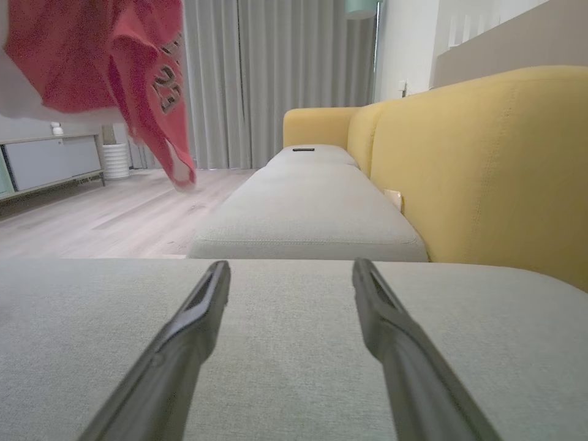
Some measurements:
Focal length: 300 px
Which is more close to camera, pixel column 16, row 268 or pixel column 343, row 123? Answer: Pixel column 16, row 268, by the look of it.
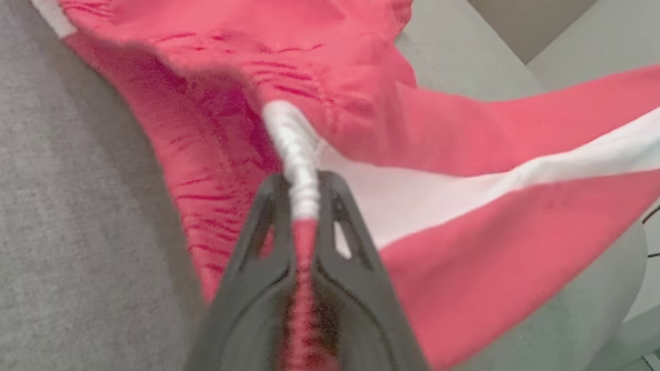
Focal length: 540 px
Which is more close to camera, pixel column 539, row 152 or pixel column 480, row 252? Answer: Pixel column 480, row 252, by the look of it.
